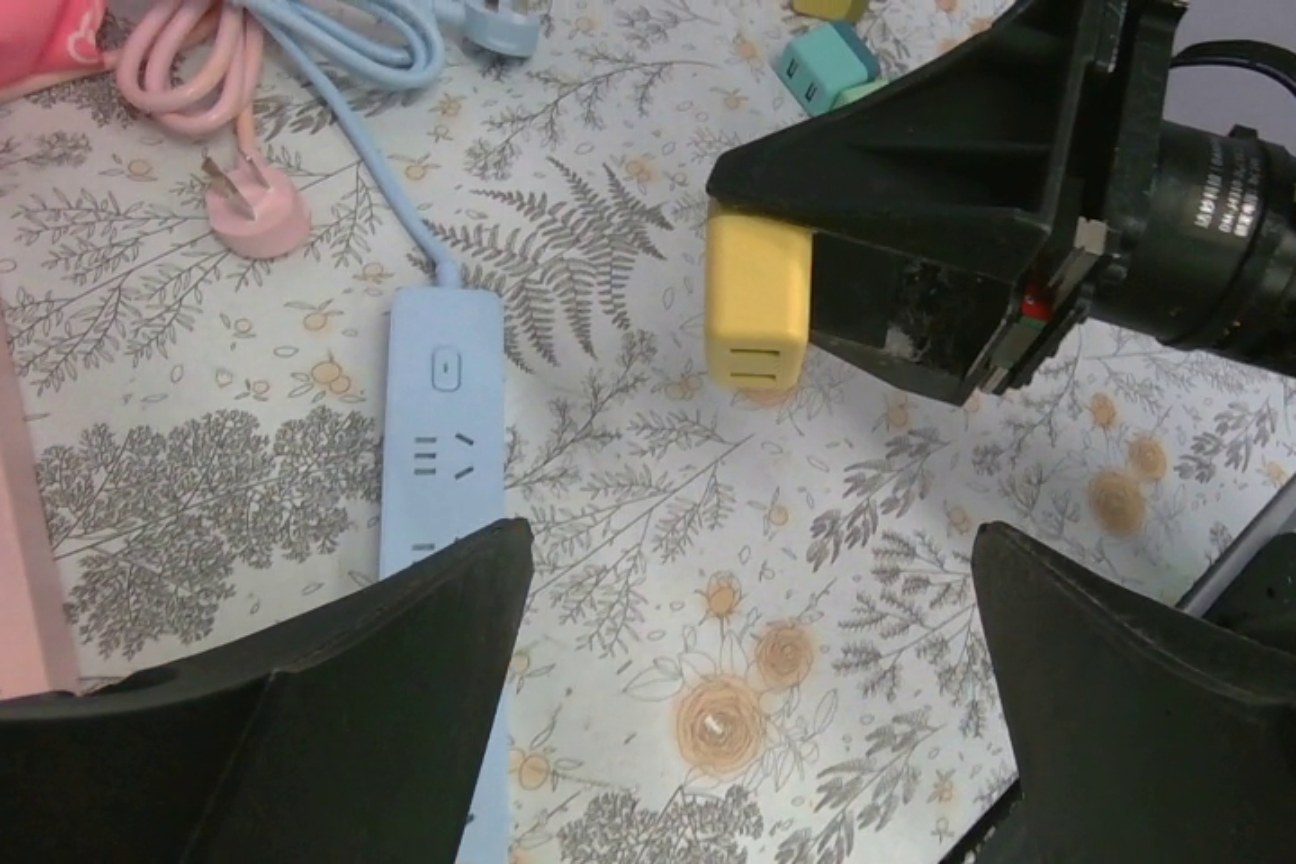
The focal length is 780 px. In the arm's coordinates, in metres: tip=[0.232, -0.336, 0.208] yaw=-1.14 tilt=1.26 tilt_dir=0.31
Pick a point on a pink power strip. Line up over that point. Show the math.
Pink power strip: pixel (38, 656)
Going straight down, the gripper lands at: (597, 643)
Gap right in the image ≈ -0.178 m
Gap up in the image ≈ -0.014 m
Image right, in the arm's axes = (cos(yaw), sin(yaw)) = (cos(-1.14), sin(-1.14)) = (0.418, -0.909)
Image up, in the arm's axes = (-sin(yaw), cos(yaw)) = (0.909, 0.418)
Move = gap right × image right + gap up × image up = -0.178 × (0.418, -0.909) + (-0.014) × (0.909, 0.418) = (-0.087, 0.156) m
Goal = tip + move = (0.232, -0.336) + (-0.087, 0.156) = (0.145, -0.180) m
Length of the move = √((-0.087)² + 0.156²) = 0.179 m
Lined up before moving (within 0.02 m)? 0.179 ≥ 0.02, so no
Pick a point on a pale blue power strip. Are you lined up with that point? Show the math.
Pale blue power strip: pixel (445, 382)
Going straight down, the gripper lands at: (597, 643)
Gap right in the image ≈ -0.073 m
Gap up in the image ≈ 0.095 m
Image right, in the arm's axes = (cos(yaw), sin(yaw)) = (cos(-1.14), sin(-1.14)) = (0.418, -0.909)
Image up, in the arm's axes = (-sin(yaw), cos(yaw)) = (0.909, 0.418)
Move = gap right × image right + gap up × image up = -0.073 × (0.418, -0.909) + 0.095 × (0.909, 0.418) = (0.056, 0.106) m
Goal = tip + move = (0.232, -0.336) + (0.056, 0.106) = (0.288, -0.230) m
Length of the move = √(0.056² + 0.106²) = 0.120 m
Lined up (within 0.02 m)? 0.120 ≥ 0.02, so no
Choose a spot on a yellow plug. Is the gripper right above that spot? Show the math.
Yellow plug: pixel (758, 247)
Going straight down, the gripper lands at: (597, 643)
Gap right in the image ≈ 0.006 m
Gap up in the image ≈ 0.077 m
Image right, in the arm's axes = (cos(yaw), sin(yaw)) = (cos(-1.14), sin(-1.14)) = (0.418, -0.909)
Image up, in the arm's axes = (-sin(yaw), cos(yaw)) = (0.909, 0.418)
Move = gap right × image right + gap up × image up = 0.006 × (0.418, -0.909) + 0.077 × (0.909, 0.418) = (0.073, 0.027) m
Goal = tip + move = (0.232, -0.336) + (0.073, 0.027) = (0.305, -0.309) m
Length of the move = √(0.073² + 0.027²) = 0.078 m
Lined up (within 0.02 m)? 0.078 ≥ 0.02, so no
